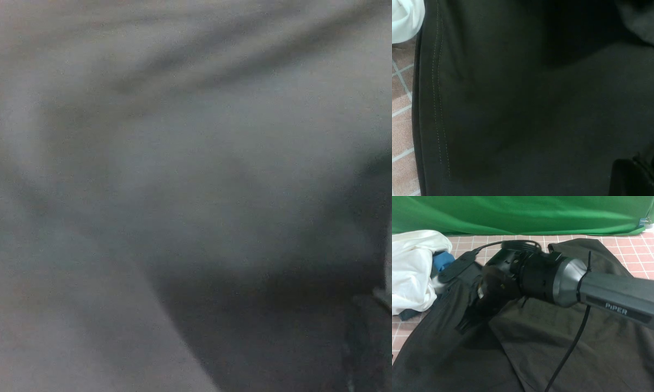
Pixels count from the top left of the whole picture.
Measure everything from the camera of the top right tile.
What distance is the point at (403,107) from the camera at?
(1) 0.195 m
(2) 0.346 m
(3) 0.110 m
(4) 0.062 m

2

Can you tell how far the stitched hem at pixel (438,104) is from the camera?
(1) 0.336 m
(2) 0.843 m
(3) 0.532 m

1

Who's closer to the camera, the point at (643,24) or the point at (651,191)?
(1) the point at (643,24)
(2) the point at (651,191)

2

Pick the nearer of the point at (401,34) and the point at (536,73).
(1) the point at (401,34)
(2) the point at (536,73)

1

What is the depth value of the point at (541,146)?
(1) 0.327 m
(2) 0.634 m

1

